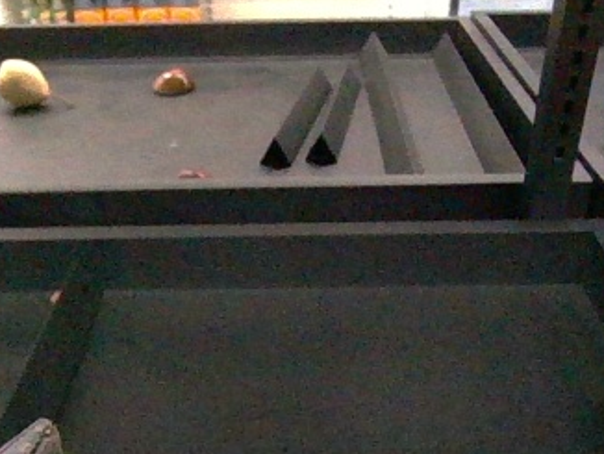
The image puts the spot at pixel column 75, row 234 at a depth of 83.8 centimetres.
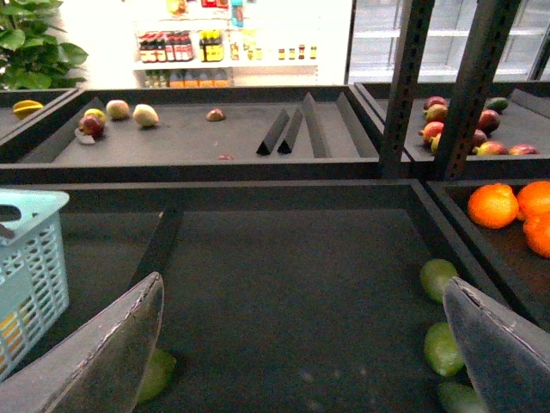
The image puts the spot at pixel column 397, row 193 at a depth of 82.5 centimetres.
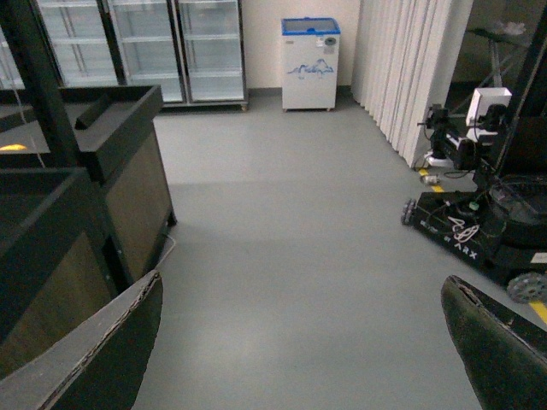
The image puts the spot at pixel column 107, row 360 at a depth of 7.2 centimetres.
